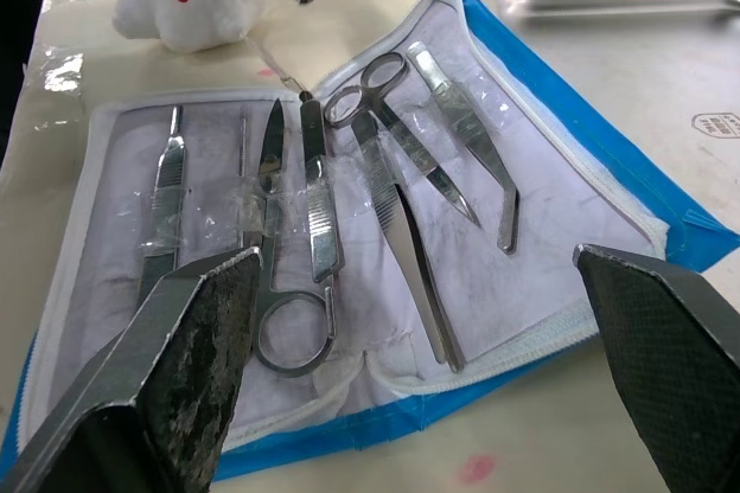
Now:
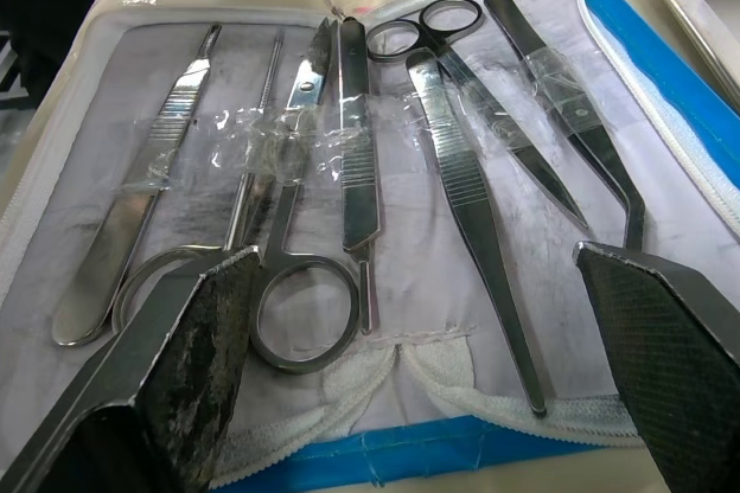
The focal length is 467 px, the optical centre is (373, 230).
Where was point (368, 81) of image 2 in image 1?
[324, 144]
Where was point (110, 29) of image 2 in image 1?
[106, 115]
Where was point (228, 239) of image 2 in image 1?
hidden
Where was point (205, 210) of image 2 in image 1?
hidden
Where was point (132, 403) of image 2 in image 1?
on the gripper
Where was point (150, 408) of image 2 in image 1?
on the gripper
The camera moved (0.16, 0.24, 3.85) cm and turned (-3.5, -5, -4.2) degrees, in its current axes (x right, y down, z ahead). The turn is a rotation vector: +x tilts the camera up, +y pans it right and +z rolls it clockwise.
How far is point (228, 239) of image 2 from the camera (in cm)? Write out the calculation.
Match in image 1: hidden, so can't triangulate
Estimated depth ≈ 10.9 cm
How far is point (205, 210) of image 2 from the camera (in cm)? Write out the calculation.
Match in image 1: hidden, so can't triangulate
Estimated depth ≈ 11.5 cm
